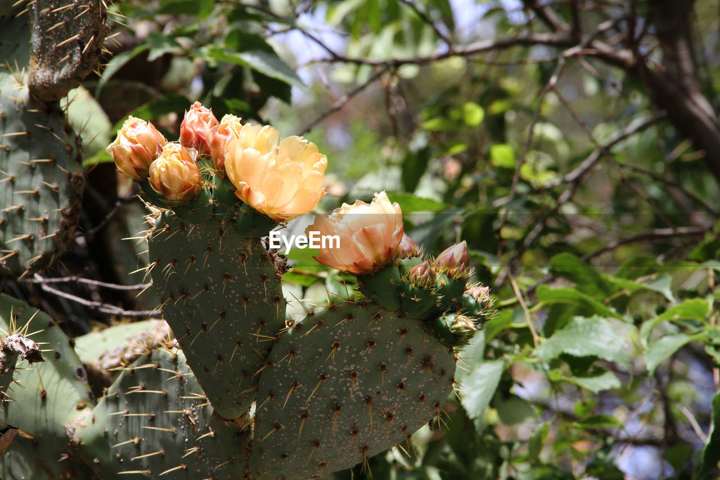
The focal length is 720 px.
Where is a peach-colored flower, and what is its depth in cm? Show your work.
Location: (275, 172)
Edge pixels: (228, 144), (319, 199)
Apparent size = √((319 − 228)² + (199 − 144)²) = 106 px
Physical size ≈ 6.3 cm
Depth = focal length × physical size ÷ apparent size = 720 × 6.3 ÷ 106 = 42.8 cm
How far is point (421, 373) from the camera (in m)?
0.465
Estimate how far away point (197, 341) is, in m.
0.478
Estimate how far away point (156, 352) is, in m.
0.537
